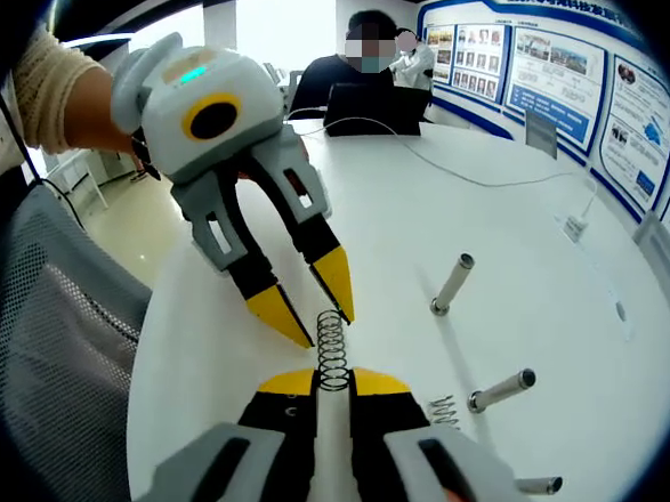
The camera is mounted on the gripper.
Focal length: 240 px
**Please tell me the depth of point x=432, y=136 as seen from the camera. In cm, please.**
51.9

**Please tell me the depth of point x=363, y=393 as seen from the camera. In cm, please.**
8.0

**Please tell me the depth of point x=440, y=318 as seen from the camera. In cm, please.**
17.3

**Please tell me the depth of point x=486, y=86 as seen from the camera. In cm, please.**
192.0

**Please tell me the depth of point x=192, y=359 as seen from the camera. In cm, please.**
14.2

